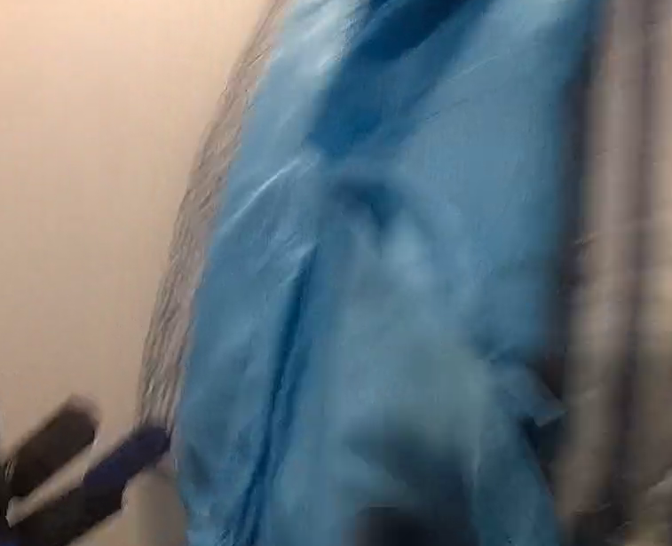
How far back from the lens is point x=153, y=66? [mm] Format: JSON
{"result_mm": 677}

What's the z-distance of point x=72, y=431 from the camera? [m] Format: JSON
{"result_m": 0.216}

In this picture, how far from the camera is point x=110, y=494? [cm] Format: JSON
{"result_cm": 27.4}

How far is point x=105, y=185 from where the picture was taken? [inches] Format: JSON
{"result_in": 25.5}

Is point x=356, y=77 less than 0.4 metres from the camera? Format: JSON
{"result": true}

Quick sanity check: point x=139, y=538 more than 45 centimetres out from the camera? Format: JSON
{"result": true}

